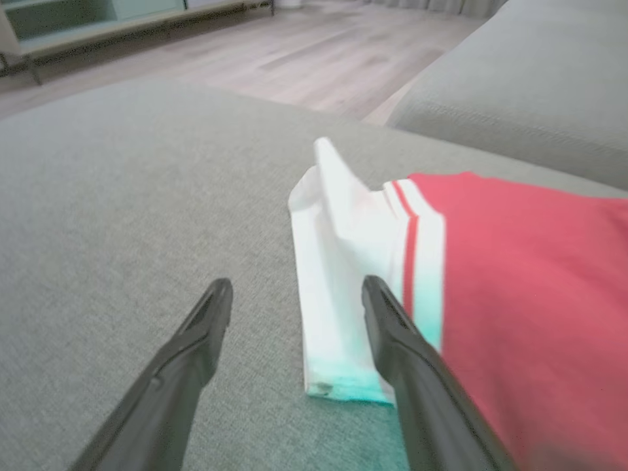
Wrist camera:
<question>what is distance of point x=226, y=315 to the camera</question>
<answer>9.6 centimeters</answer>
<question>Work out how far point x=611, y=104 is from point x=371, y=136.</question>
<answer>38.0 centimeters</answer>
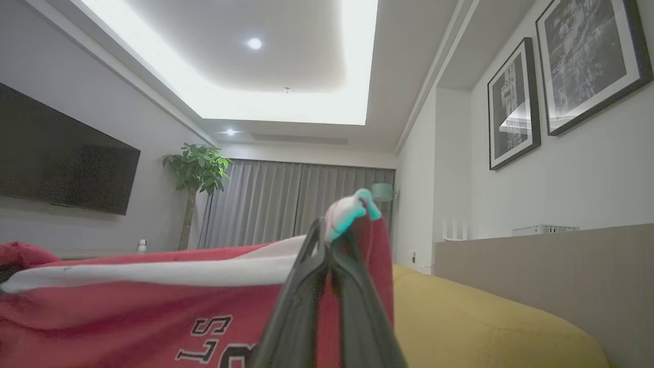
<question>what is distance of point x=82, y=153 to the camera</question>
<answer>210.3 centimeters</answer>
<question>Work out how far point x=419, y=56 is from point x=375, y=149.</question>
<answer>189.7 centimeters</answer>
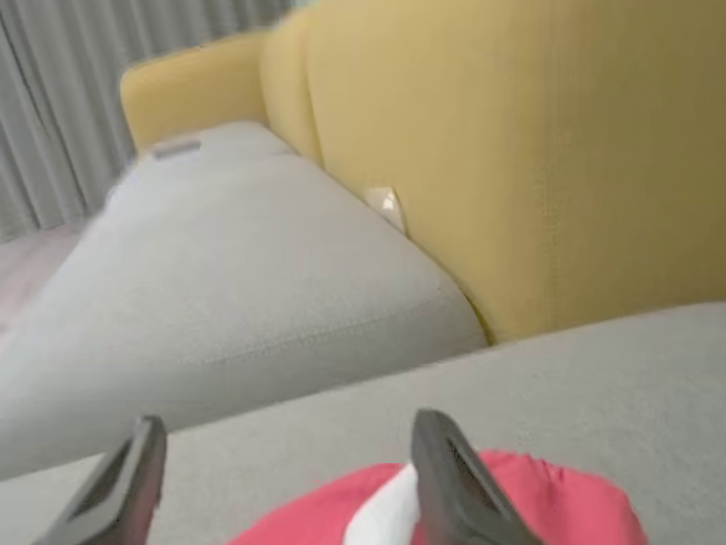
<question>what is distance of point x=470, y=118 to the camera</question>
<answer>61.6 centimeters</answer>
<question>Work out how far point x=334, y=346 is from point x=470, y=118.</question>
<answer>24.5 centimeters</answer>
